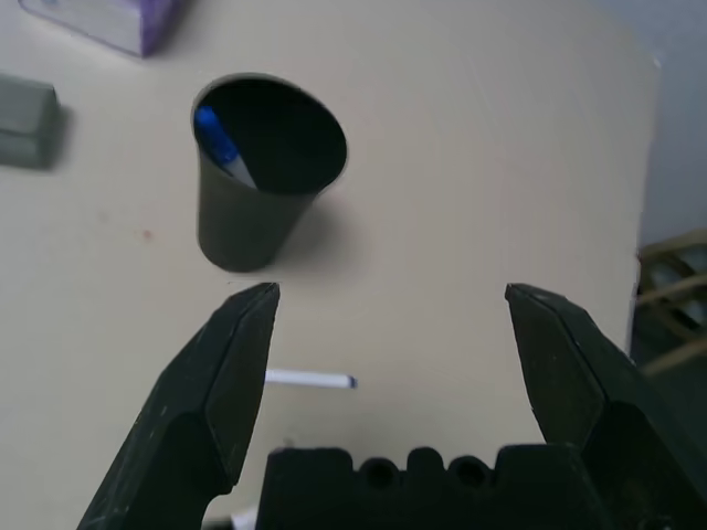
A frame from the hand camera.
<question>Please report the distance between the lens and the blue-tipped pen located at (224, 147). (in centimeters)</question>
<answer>23.7 cm or so.</answer>
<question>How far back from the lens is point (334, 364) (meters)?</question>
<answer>That's 0.301 m.</answer>
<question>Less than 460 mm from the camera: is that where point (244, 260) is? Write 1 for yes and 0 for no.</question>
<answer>1</answer>
